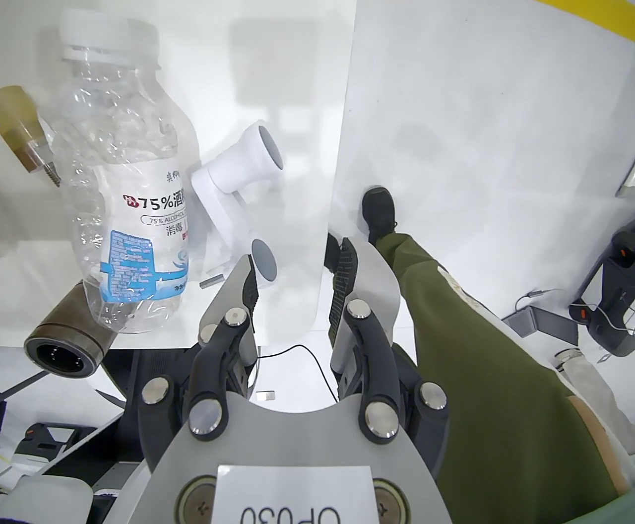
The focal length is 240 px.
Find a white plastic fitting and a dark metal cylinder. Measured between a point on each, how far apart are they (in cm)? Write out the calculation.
White plastic fitting: at (238, 173), depth ~ 14.2 cm
Dark metal cylinder: at (65, 338), depth ~ 15.9 cm
Offset across the image ~ 16.2 cm
Depth offset = 15.9 - 14.2 = 1.7 cm
Total distance = sqrt(offset across the image**2 + depth offset**2) = sqrt(16.2**2 + 1.7**2) = 16.3 cm
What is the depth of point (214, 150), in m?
0.156
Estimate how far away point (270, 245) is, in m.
0.199
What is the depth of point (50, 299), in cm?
21.5
